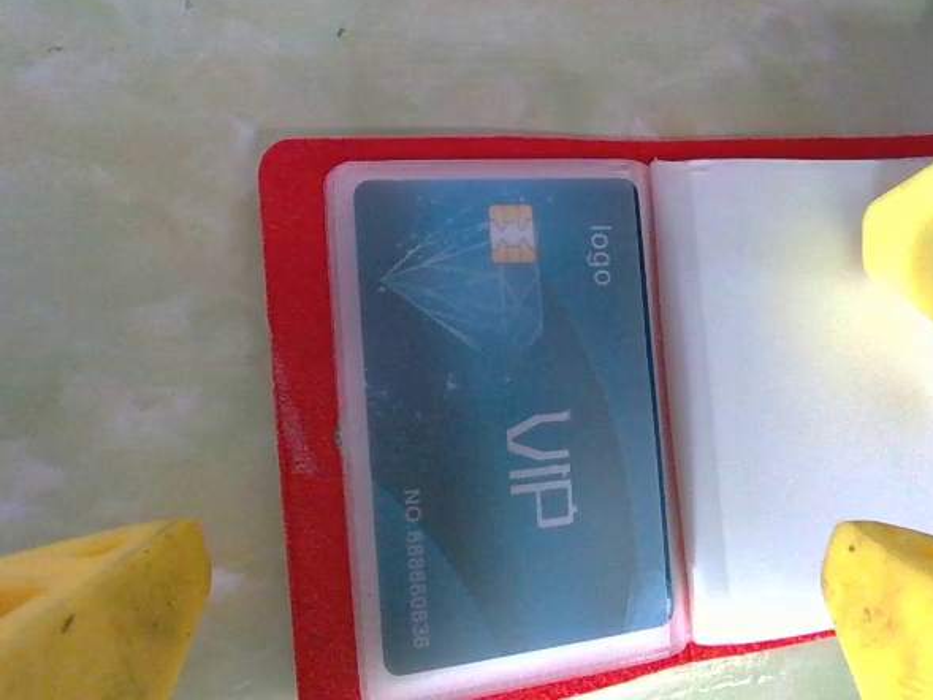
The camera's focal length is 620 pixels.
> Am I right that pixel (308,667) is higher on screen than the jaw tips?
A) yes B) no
B)
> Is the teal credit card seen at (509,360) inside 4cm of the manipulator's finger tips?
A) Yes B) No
A)
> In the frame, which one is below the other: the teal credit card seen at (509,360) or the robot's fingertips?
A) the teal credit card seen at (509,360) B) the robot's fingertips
B)
